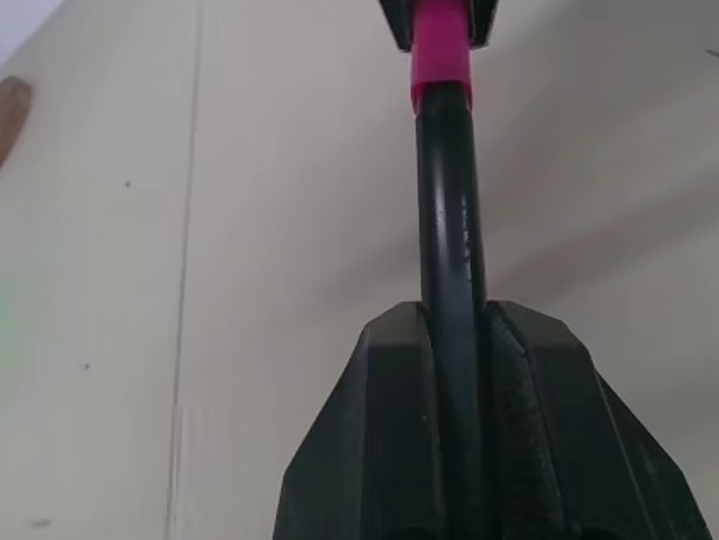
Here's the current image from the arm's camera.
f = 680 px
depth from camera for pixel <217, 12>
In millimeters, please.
Approximately 425 mm
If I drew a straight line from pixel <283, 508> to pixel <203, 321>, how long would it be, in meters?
Approximately 0.236 m
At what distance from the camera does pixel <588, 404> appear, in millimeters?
Approximately 68 mm
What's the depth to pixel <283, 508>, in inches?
Approximately 2.6 in
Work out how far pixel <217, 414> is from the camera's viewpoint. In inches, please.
Approximately 10.3 in
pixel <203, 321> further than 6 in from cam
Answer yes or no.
Yes
